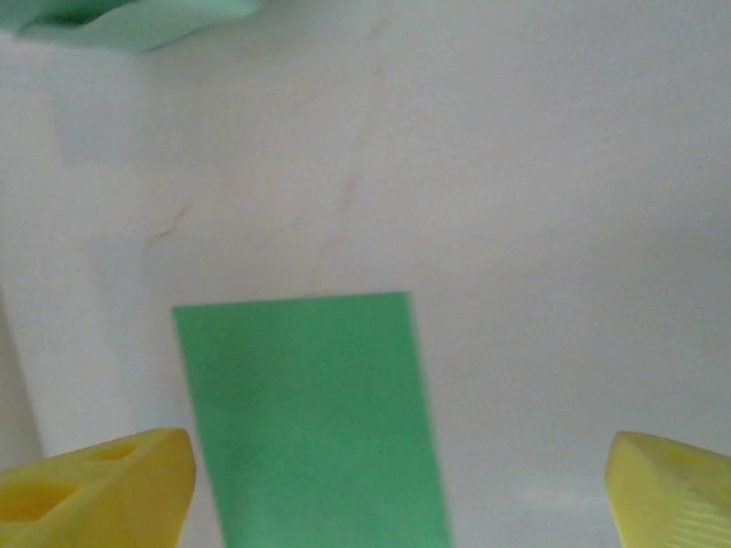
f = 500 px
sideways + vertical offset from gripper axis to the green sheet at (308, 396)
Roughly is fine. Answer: Shift 2 inches to the left and 4 inches down.
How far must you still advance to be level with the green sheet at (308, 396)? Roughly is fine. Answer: About 5 inches along the axis.
